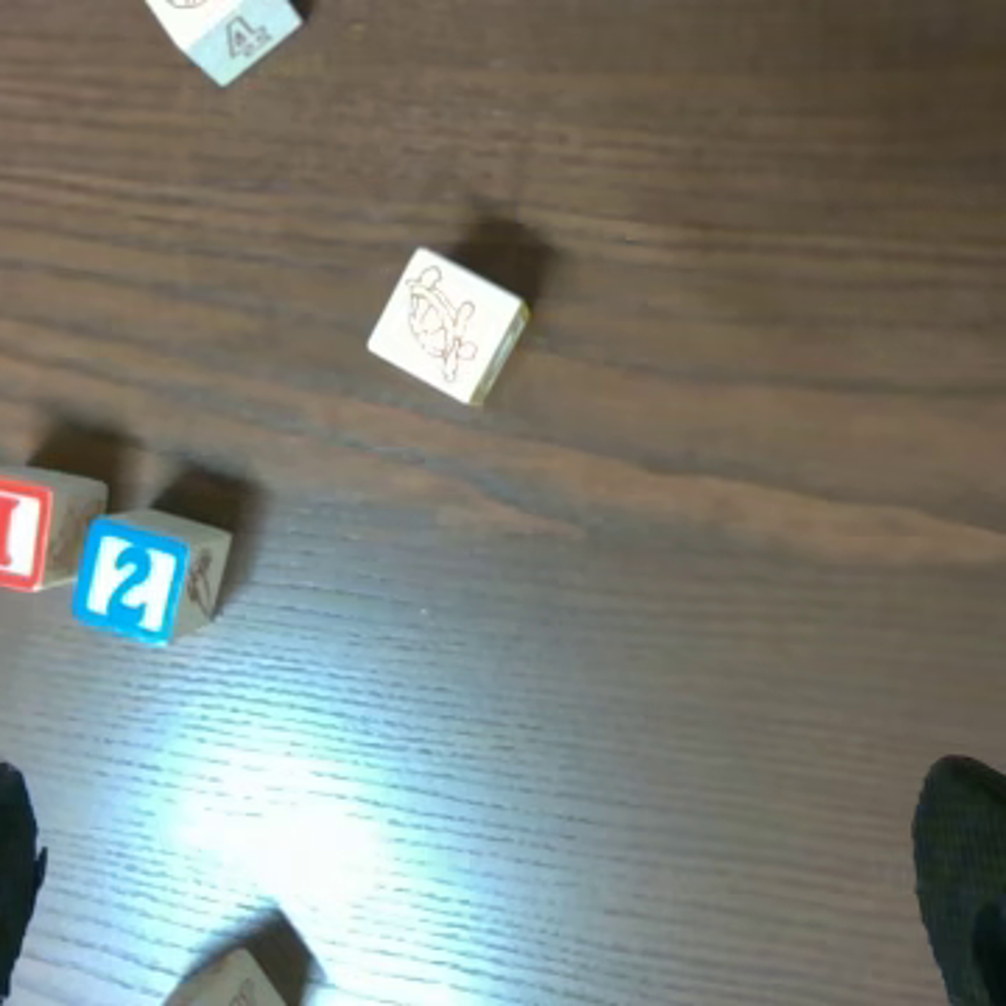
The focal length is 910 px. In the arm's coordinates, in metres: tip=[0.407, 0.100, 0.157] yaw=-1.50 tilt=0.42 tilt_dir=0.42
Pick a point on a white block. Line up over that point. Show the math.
White block: pixel (454, 319)
Spot straight below the gripper: (550, 601)
Error right in the picture ≈ -0.023 m
Error up in the picture ≈ 0.075 m
Picture right, in the arm's axes = (cos(yaw), sin(yaw)) = (cos(-1.50), sin(-1.50)) = (0.071, -0.997)
Picture up, in the arm's axes = (-sin(yaw), cos(yaw)) = (0.997, 0.071)
Move = error right × picture right + error up × picture up = -0.023 × (0.071, -0.997) + 0.075 × (0.997, 0.071) = (0.073, 0.028) m
New position = tip + move = (0.407, 0.100) + (0.073, 0.028) = (0.480, 0.128) m
Distance to move = √(0.073² + 0.028²) = 0.078 m
Already lined up (within 0.02 m)? 0.078 ≥ 0.02, so no
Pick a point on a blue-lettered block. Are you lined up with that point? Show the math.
Blue-lettered block: pixel (155, 554)
Spot straight below the gripper: (550, 601)
Error right in the picture ≈ -0.104 m
Error up in the picture ≈ 0.013 m
Picture right, in the arm's axes = (cos(yaw), sin(yaw)) = (cos(-1.50), sin(-1.50)) = (0.071, -0.997)
Picture up, in the arm's axes = (-sin(yaw), cos(yaw)) = (0.997, 0.071)
Move = error right × picture right + error up × picture up = -0.104 × (0.071, -0.997) + 0.013 × (0.997, 0.071) = (0.006, 0.105) m
New position = tip + move = (0.407, 0.100) + (0.006, 0.105) = (0.413, 0.205) m
Distance to move = √(0.006² + 0.105²) = 0.105 m
Lined up (within 0.02 m)? 0.105 ≥ 0.02, so no
